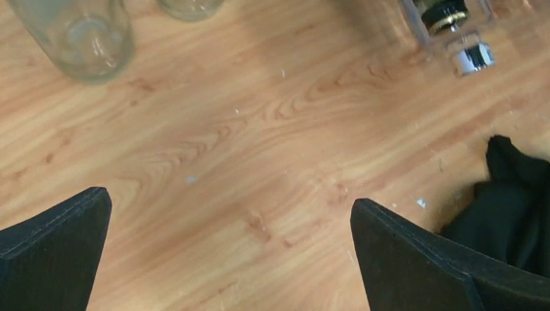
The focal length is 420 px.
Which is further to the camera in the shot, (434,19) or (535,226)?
(535,226)

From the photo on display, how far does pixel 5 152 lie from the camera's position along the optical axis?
1.215ft

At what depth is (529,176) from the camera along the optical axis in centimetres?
44.8

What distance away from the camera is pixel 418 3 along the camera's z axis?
0.312 meters

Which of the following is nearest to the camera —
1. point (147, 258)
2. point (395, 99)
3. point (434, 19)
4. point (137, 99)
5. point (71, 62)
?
point (434, 19)

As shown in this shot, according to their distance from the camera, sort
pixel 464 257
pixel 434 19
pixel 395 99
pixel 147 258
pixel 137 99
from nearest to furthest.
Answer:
pixel 464 257 → pixel 434 19 → pixel 147 258 → pixel 137 99 → pixel 395 99

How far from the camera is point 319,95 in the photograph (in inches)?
17.43

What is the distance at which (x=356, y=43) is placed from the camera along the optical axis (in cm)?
46.3

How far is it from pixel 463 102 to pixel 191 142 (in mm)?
295

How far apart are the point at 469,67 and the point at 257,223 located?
0.784 ft

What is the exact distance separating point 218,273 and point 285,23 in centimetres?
26.7

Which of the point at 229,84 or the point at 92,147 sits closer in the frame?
the point at 92,147

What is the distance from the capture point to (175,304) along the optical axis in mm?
376

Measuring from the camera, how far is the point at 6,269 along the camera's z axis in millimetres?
79

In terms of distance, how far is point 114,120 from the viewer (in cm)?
39.6

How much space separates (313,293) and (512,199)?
0.212m

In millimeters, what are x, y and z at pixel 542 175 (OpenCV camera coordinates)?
(262, 20, 440)

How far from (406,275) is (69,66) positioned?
343 mm

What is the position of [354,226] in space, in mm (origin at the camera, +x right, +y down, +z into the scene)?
(27, 24, 148)

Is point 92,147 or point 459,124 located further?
point 459,124

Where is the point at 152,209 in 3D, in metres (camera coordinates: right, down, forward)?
(-0.116, 0.051, 0.388)

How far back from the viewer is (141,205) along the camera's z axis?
1.268 feet

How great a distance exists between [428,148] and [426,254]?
381 mm
